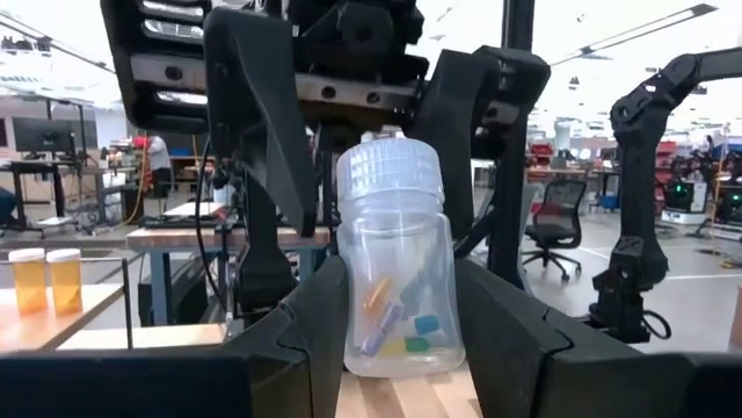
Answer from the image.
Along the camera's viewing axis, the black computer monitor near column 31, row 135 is 4.36 m out.
